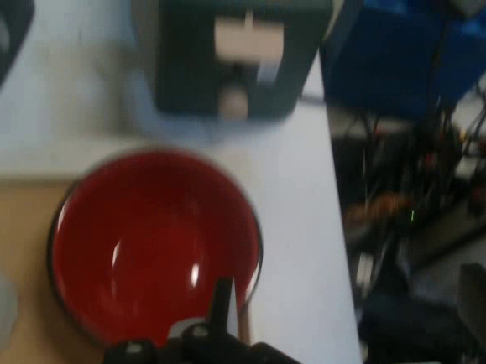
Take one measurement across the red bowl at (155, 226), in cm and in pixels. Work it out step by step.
Physical size ≈ 15.5 cm
Opposite edges: (55, 289), (248, 202)
Size in the image = √((248 − 55)² + (289 − 202)²) = 212 px
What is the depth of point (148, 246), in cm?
42.9
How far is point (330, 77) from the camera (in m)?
1.136
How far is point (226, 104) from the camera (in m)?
0.440
